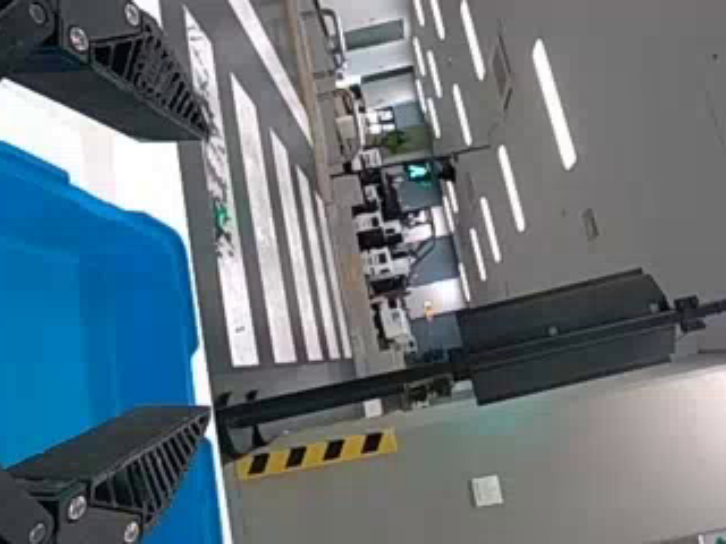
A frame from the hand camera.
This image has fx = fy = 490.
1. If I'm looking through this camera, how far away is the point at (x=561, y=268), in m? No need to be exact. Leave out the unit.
5.35
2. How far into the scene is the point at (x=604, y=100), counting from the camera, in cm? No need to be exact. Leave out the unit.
357
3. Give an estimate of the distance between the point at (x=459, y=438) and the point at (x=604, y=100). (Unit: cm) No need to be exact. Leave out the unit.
277
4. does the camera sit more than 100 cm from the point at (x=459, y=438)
yes
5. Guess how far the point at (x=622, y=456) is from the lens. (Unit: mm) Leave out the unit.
2193
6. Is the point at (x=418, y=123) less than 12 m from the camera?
yes
